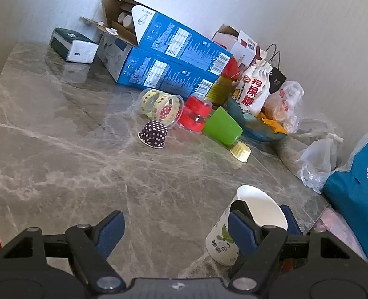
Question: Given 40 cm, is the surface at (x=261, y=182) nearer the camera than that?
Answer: nope

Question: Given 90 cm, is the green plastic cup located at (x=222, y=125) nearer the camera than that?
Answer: yep

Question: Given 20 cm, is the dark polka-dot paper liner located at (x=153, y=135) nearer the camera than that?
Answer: nope

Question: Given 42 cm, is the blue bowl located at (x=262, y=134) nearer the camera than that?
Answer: nope

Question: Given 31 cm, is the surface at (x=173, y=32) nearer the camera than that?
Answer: nope

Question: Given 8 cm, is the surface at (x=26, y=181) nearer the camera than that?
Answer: nope

